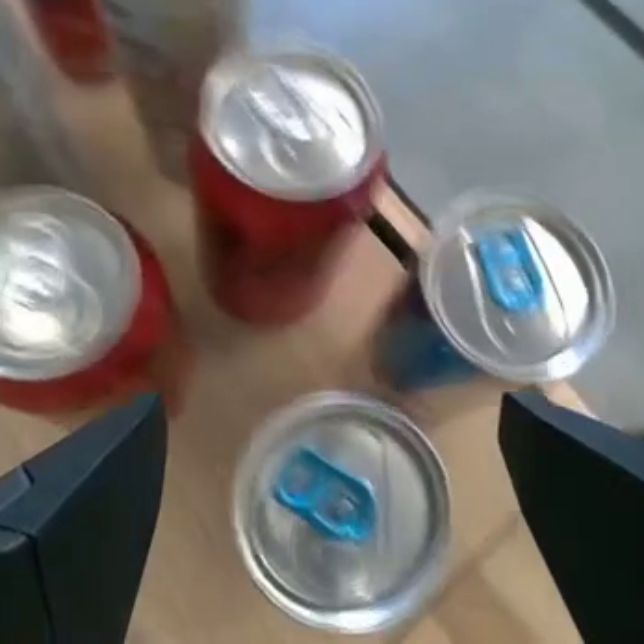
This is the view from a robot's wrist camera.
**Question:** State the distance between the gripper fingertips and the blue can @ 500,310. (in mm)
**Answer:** 66 millimeters

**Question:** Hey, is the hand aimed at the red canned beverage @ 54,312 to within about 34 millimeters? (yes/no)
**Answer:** no

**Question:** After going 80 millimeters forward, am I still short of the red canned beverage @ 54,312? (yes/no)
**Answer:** no

